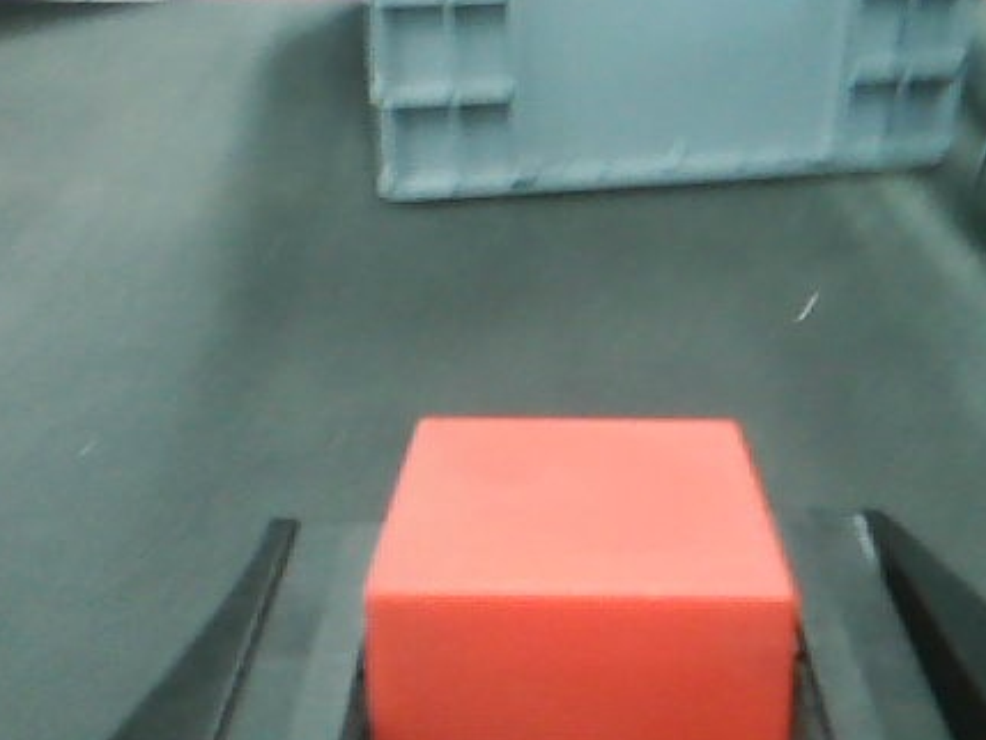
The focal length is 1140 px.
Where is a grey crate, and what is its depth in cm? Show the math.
Location: (621, 8)
Endpoints: (370, 18), (963, 4)
Span in pixels = √((963 - 370)² + (18 - 4)²) = 593 px
Real span ≈ 38.8 cm
Depth = focal length · real span / span in pixels = 1140 · 38.8 / 593 = 74.6 cm
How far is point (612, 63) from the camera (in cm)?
74.8
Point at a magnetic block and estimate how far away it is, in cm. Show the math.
Location: (587, 600)
Endpoints: (368, 645), (796, 645)
Span in pixels = 796 - 368 = 428 px
Real span ≈ 3.3 cm
Depth = focal length · real span / span in pixels = 1140 · 3.3 / 428 = 8.8 cm
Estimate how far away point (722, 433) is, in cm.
11.5
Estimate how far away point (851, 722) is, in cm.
8.3
